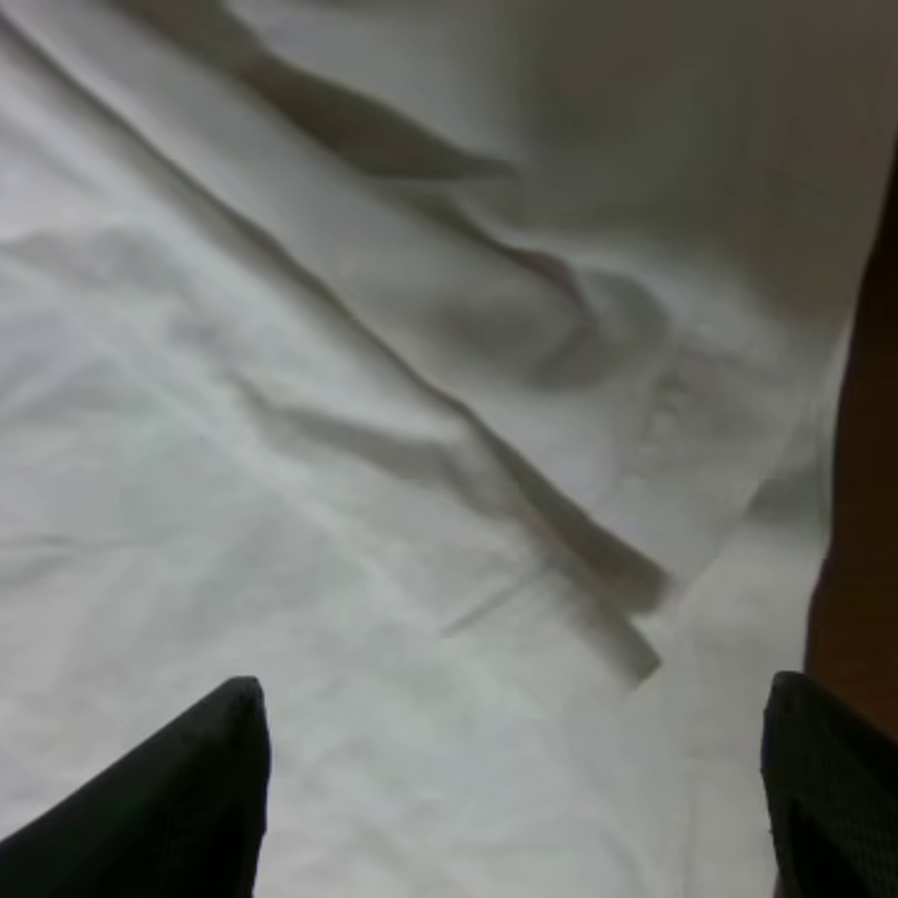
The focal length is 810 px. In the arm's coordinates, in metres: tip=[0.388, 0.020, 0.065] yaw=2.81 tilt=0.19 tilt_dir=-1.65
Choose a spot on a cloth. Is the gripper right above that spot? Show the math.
Cloth: pixel (288, 320)
Where the gripper would land: (530, 524)
Offset right in the picture ≈ -0.048 m
Offset up in the picture ≈ 0.042 m
Picture right, in the arm's axes = (cos(yaw), sin(yaw)) = (cos(2.81), sin(2.81)) = (-0.946, 0.326)
Picture up, in the arm's axes = (-sin(yaw), cos(yaw)) = (-0.326, -0.946)
Move = offset right · picture right + offset up · picture up = -0.048 · (-0.946, 0.326) + 0.042 · (-0.326, -0.946) = (0.032, -0.055) m
Goal = tip + move = (0.388, 0.020) + (0.032, -0.055) = (0.420, -0.035) m
Distance to move = √(0.032² + (-0.055)²) = 0.064 m
Lined up (within 0.02 m)? 0.064 ≥ 0.02, so no
